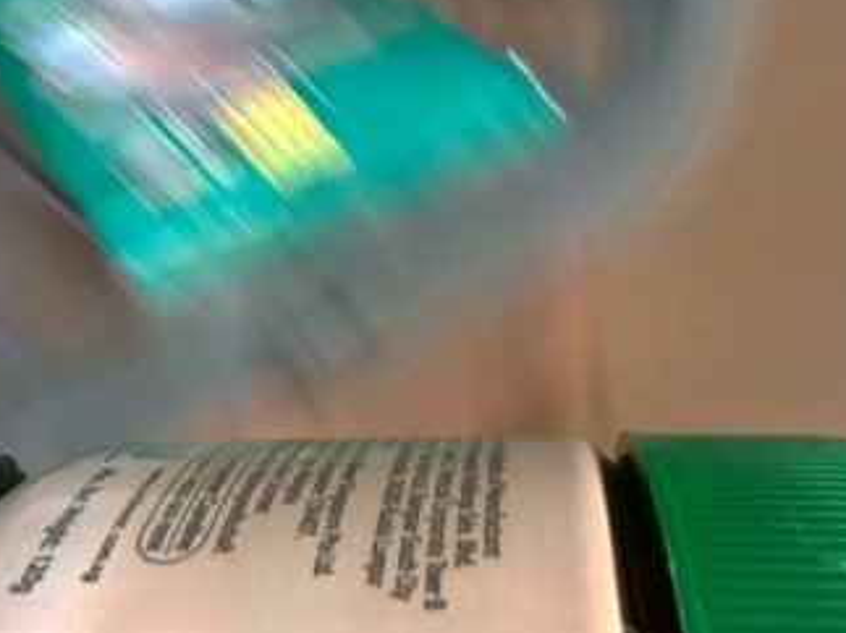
I need to move sideways to line up with the ribbed green cap at (828, 563), and the move is 3.2 centimeters to the right.
The move that takes the tool tip to the green packet at (187, 45), in its own frame, is 6.9 centimeters to the left, 0.3 centimeters up and 17.4 centimeters forward.
The ribbed green cap at (828, 563) lies at roughly 6.4 centimeters from the camera.
